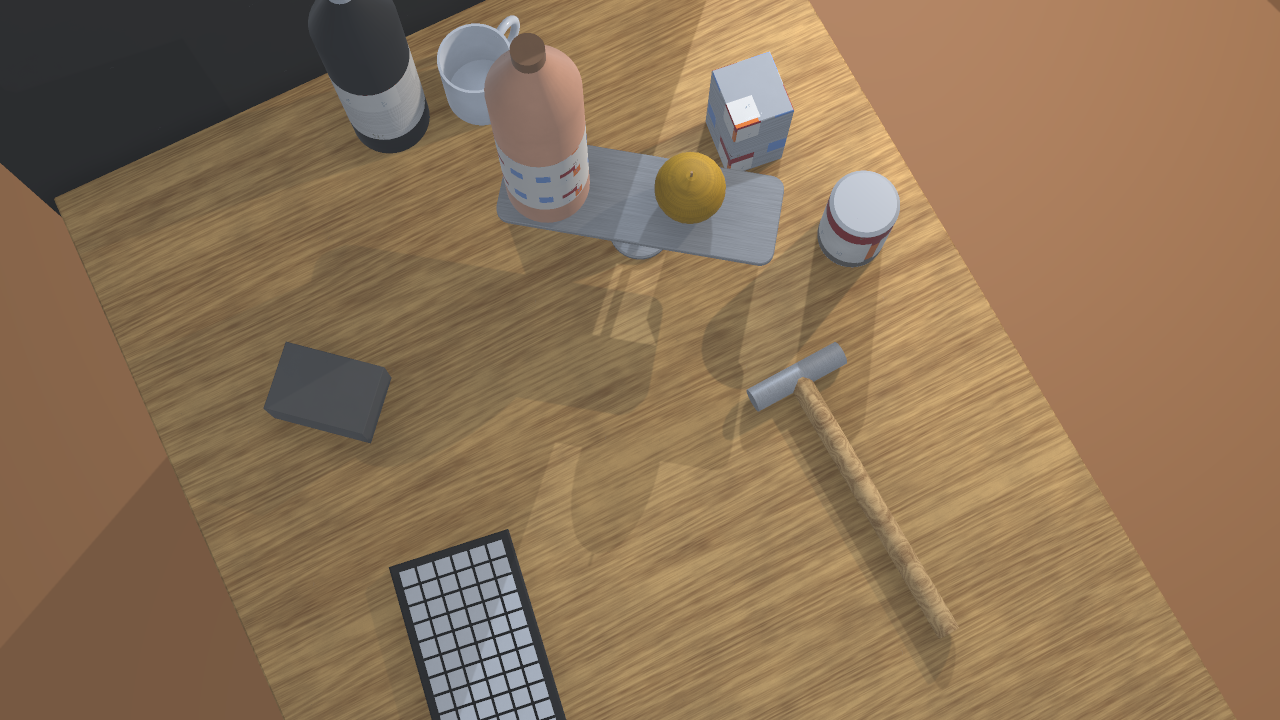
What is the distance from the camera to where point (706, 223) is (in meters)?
1.504

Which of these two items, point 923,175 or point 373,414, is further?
point 923,175

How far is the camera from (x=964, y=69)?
8.559 feet

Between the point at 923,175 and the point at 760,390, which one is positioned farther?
the point at 923,175

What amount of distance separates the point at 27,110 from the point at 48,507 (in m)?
1.149

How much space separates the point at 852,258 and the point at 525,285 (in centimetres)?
35.9

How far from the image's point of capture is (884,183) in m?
1.509

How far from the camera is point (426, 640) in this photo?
1486mm

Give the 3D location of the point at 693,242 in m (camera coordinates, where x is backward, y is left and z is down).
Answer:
(-1.499, -0.056, -0.122)

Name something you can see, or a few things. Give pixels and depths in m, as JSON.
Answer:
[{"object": "box", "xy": [748, 113], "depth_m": 1.502}]

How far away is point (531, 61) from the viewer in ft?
3.968

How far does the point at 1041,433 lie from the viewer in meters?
1.557

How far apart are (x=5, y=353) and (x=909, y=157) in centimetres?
160.6

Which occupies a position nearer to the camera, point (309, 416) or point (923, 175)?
point (309, 416)

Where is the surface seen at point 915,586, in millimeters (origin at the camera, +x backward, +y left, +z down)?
(-1493, -285, 234)

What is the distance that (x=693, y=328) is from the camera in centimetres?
158.3

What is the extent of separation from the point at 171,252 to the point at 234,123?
0.165m

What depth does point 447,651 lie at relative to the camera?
4.867 feet
